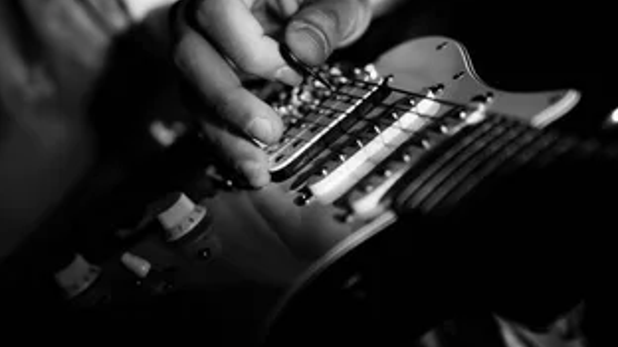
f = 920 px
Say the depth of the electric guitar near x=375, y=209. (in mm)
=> 433 mm.
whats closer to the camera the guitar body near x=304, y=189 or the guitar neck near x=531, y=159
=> The guitar neck.
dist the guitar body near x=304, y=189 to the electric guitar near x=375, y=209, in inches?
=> 1.6 in.
